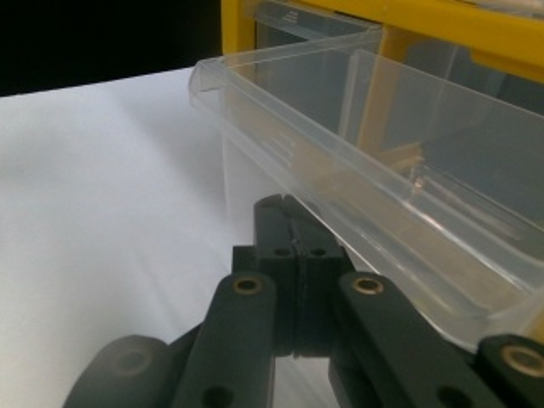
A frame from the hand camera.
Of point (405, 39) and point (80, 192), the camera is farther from point (80, 192).
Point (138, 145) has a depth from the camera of 28 centimetres.
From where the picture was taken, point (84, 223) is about 21 centimetres away.
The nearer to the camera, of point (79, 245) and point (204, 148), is point (79, 245).
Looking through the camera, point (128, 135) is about 29 centimetres away.
